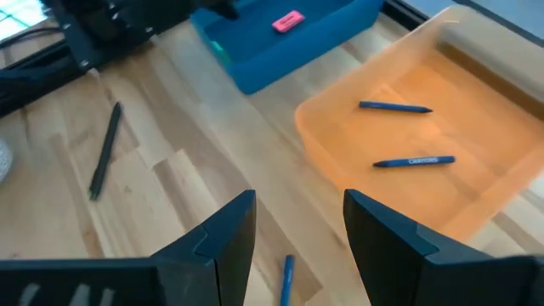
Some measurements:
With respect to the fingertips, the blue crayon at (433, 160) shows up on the right side of the frame.
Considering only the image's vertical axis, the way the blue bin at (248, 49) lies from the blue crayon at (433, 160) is up.
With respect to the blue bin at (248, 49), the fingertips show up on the right side of the frame.
